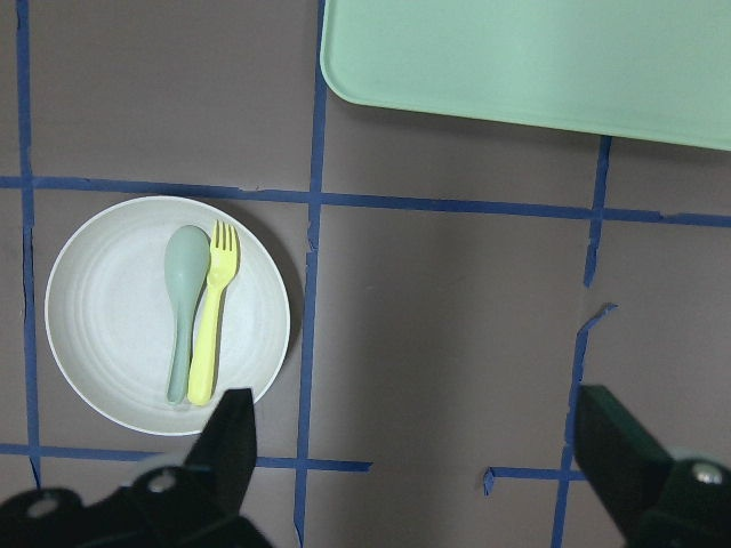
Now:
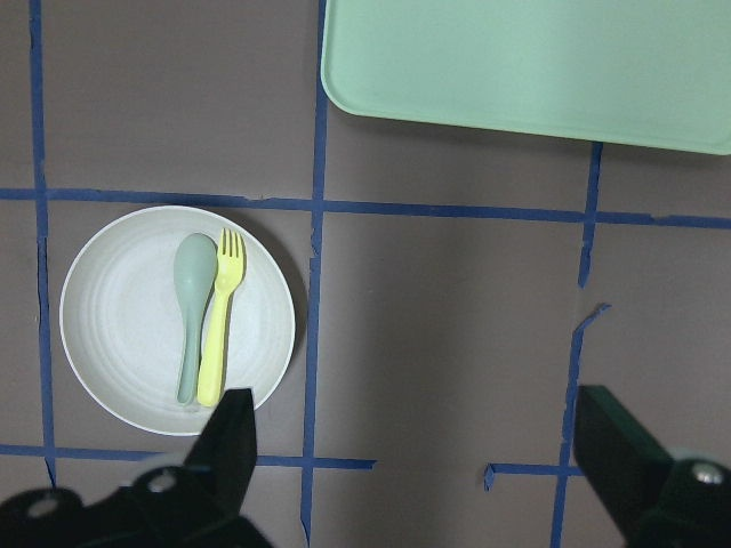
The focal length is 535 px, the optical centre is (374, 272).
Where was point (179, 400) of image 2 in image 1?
[169, 398]
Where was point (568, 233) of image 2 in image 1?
[574, 230]
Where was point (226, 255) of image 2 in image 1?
[219, 248]
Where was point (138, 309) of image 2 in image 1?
[127, 304]
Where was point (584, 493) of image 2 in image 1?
[586, 499]
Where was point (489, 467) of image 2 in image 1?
[489, 471]
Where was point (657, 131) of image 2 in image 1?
[667, 126]
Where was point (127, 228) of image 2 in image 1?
[116, 219]
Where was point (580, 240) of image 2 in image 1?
[587, 237]
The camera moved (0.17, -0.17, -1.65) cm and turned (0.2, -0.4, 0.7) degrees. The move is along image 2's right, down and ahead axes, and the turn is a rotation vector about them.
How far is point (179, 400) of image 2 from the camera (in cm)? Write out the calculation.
In image 1: (169, 398)
Lens distortion: small
Without the rotation = (169, 398) rotated by (-0.2, 0.4, -0.7) degrees = (175, 402)
Disparity in x = 175 - 179 = -4 px, too small to triangulate
Depth: about 48.3 cm
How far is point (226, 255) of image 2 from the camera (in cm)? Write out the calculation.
In image 1: (219, 248)
Lens distortion: small
Without the rotation = (219, 248) rotated by (-0.2, 0.4, -0.7) degrees = (223, 252)
Disparity in x = 223 - 226 = -3 px, too small to triangulate
Depth: about 46.0 cm
